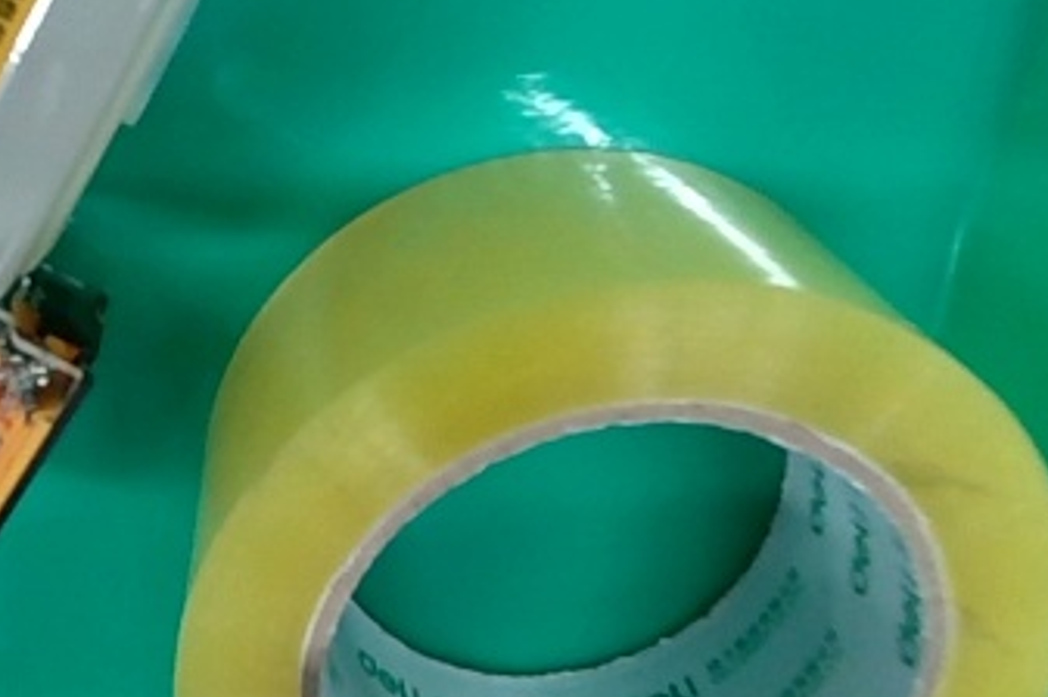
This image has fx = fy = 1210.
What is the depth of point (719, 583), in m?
0.198
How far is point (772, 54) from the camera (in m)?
0.161
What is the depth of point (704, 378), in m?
0.132
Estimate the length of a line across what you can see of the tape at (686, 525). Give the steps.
True size ~ 10.2 cm
Edge pixels: (177, 654), (1027, 440)
Size in the image = sqrt((1027 - 177)**2 + (654 - 440)**2) = 877 px
